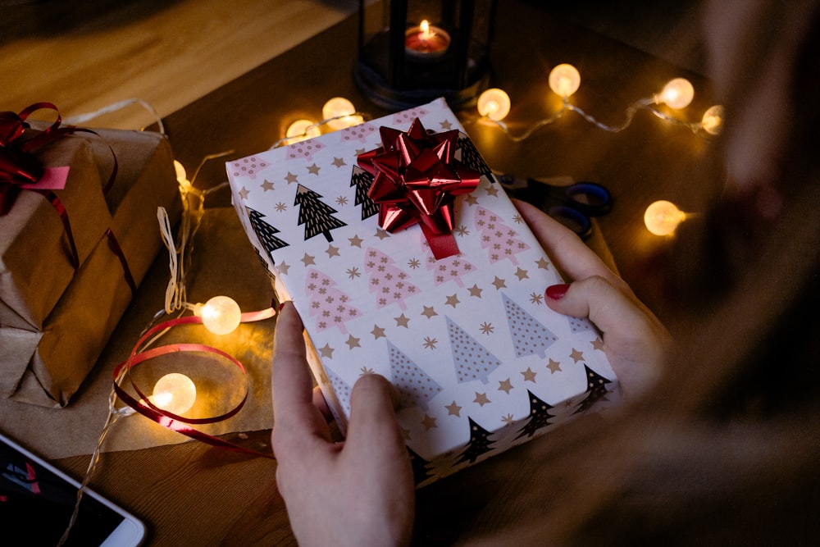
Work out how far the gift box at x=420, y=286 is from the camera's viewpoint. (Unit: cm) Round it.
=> 40 cm
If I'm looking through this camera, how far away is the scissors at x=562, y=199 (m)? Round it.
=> 0.55 m
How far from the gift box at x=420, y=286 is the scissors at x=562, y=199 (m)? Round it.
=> 0.20 m
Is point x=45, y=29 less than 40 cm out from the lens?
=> No
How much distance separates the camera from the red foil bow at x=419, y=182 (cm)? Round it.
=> 41 cm
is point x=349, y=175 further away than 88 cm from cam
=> No
